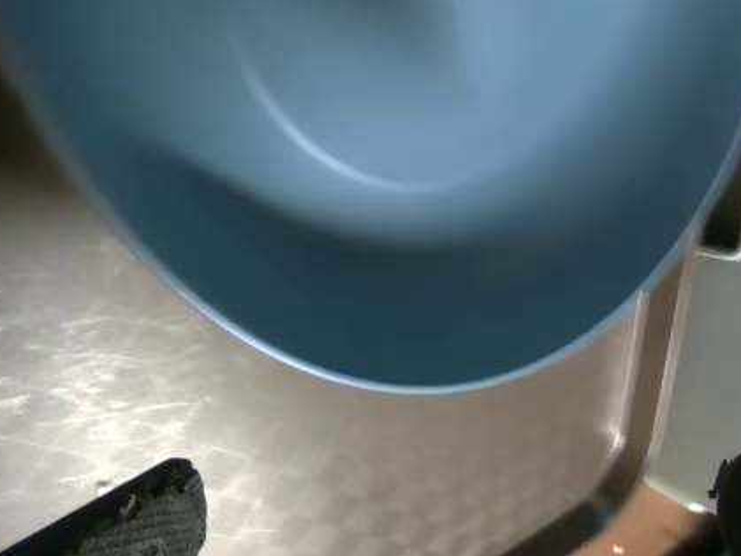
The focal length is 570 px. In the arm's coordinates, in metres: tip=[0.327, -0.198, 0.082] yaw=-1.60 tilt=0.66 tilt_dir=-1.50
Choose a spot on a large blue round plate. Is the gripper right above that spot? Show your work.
Large blue round plate: pixel (407, 153)
Spot straight below the gripper: (349, 390)
Gap right in the image ≈ 0.047 m
Gap up in the image ≈ 0.038 m
Image right, in the arm's axes = (cos(yaw), sin(yaw)) = (cos(-1.60), sin(-1.60)) = (-0.029, -1.000)
Image up, in the arm's axes = (-sin(yaw), cos(yaw)) = (1.000, -0.029)
Move = gap right * image right + gap up * image up = 0.047 * (-0.029, -1.000) + 0.038 * (1.000, -0.029) = (0.037, -0.048) m
New position = tip + move = (0.327, -0.198) + (0.037, -0.048) = (0.364, -0.246) m
Distance to move = sqrt(0.037^2 + (-0.048)^2) = 0.061 m
Lined up (within 0.02 m)? 0.061 >= 0.02, so no
